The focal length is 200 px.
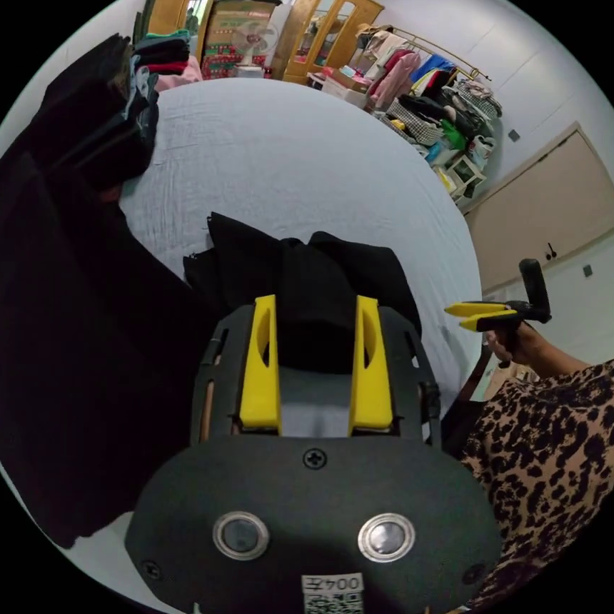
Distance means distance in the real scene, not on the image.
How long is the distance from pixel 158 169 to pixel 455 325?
0.784 metres

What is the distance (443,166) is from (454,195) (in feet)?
1.124

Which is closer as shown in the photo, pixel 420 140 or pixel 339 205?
pixel 339 205

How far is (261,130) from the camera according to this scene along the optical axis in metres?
0.406

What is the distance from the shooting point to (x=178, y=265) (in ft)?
0.887

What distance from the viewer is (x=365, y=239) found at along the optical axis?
39.5cm

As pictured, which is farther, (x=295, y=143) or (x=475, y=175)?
(x=475, y=175)

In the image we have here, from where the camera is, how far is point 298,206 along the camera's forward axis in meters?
0.366

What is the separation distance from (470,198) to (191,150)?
8.581ft

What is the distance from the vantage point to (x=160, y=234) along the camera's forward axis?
27.0 centimetres

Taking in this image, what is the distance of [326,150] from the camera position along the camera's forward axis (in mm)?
451

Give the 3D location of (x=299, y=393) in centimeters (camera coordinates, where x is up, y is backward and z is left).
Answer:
(-12.6, -27.9, 1.1)

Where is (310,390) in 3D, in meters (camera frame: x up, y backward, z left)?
(-0.124, -0.285, -0.005)

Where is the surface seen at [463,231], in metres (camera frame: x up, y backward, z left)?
(0.287, -0.601, -0.601)

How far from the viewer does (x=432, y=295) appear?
0.428 m

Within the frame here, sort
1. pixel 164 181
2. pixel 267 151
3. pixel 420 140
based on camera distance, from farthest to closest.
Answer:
pixel 420 140
pixel 267 151
pixel 164 181

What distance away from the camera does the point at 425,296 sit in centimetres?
41.8

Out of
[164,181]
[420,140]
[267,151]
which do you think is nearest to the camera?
[164,181]

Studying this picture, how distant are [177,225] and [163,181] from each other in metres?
0.126

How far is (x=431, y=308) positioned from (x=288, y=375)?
0.357 m

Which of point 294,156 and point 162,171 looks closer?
point 162,171

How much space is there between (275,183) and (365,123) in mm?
651

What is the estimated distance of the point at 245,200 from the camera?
33.4cm
